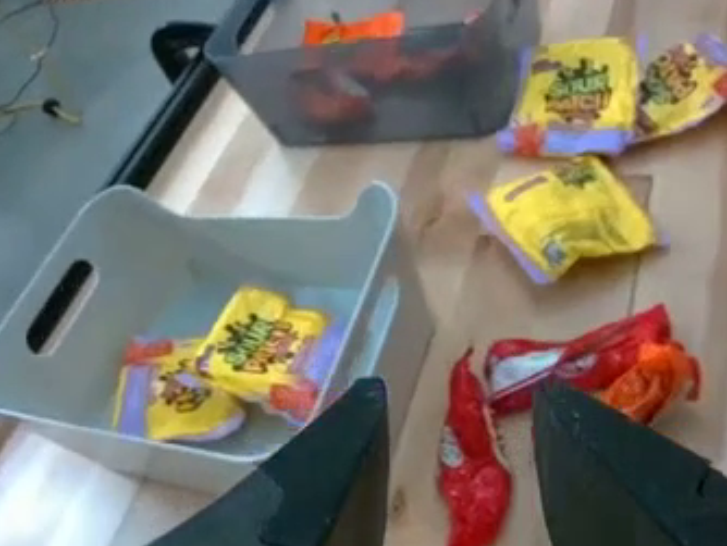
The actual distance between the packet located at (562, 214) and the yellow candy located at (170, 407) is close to 0.22 m.
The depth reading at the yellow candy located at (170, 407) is 0.37 m.
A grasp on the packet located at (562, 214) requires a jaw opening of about 0.07 m.
